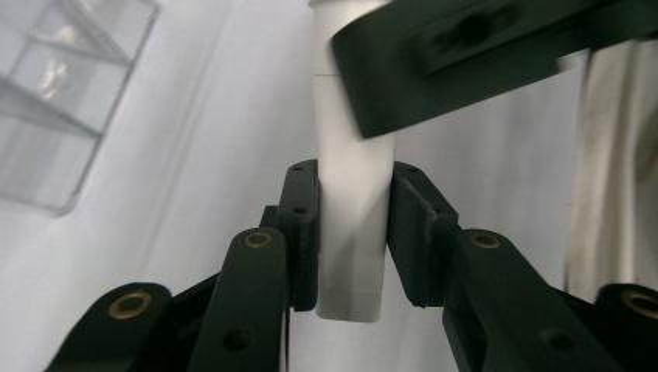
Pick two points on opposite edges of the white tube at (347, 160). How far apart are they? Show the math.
Physical span ≈ 2.1 cm
Opposite edges: (318, 161), (392, 159)
Apparent span = √((392 - 318)² + (161 - 159)²) = 74 px
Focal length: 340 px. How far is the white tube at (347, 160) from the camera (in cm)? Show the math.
Distance from the camera = focal length × physical span / apparent span = 340 × 2.1 / 74 = 9.6 cm
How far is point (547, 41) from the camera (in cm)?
5.9
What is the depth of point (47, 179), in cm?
16.3
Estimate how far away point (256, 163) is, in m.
0.17
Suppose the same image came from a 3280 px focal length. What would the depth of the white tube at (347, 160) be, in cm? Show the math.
Distance from the camera = focal length × physical span / apparent span = 3280 × 2.1 / 74 = 93.1 cm
